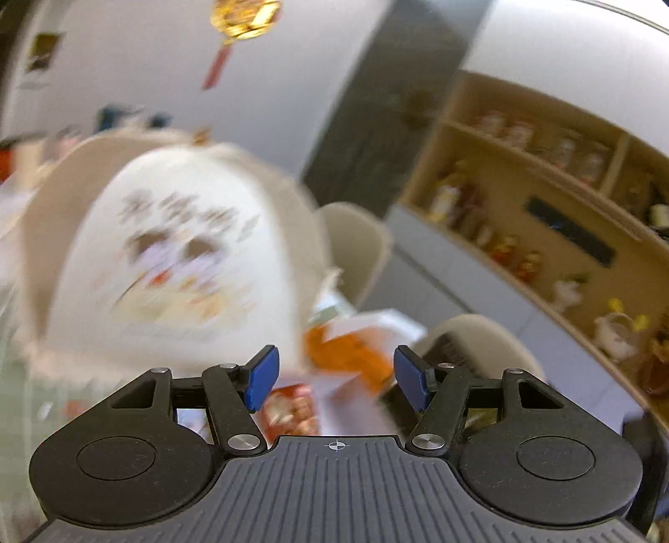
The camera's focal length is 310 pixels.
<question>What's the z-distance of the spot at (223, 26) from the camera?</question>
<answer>3.9ft</answer>
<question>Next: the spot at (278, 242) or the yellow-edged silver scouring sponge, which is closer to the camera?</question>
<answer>I'd need a view that shows the yellow-edged silver scouring sponge, and this one doesn't.</answer>
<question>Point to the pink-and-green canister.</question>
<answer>This image doesn't seem to have a pink-and-green canister in it.</answer>
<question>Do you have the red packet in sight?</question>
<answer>yes</answer>
